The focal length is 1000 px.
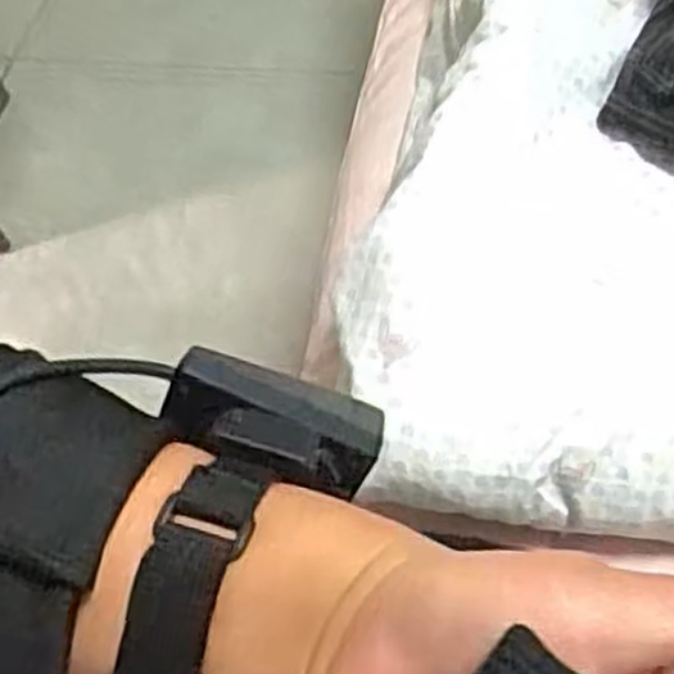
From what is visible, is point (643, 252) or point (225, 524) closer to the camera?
point (225, 524)

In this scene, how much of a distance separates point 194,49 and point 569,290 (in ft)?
4.687

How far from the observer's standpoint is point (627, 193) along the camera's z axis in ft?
2.237

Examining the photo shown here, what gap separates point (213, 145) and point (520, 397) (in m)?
1.095

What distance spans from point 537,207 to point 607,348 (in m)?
0.119

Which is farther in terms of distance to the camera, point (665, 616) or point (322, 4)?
point (322, 4)

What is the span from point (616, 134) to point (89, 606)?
0.556 meters

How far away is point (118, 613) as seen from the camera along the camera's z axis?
0.940 ft

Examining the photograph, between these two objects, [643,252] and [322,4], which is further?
[322,4]

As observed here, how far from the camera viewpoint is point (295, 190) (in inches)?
57.01

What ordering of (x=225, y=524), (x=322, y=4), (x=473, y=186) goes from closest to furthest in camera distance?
(x=225, y=524), (x=473, y=186), (x=322, y=4)

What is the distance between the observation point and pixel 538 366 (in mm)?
621

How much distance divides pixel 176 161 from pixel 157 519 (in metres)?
1.298

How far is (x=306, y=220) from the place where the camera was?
142.7 cm

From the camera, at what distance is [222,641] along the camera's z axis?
0.931 ft

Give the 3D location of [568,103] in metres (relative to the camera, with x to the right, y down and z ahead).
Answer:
(0.172, -0.174, 0.731)

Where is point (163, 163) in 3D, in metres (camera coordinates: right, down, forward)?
(-0.248, -0.255, 1.536)

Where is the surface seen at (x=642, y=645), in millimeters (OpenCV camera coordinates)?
(77, 77, 241)

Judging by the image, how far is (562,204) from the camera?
68.2cm

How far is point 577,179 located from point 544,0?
147 mm

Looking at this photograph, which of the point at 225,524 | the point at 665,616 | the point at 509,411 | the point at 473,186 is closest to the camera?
the point at 665,616

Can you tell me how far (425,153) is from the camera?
26.37 inches

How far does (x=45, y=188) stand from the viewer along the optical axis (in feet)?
5.092
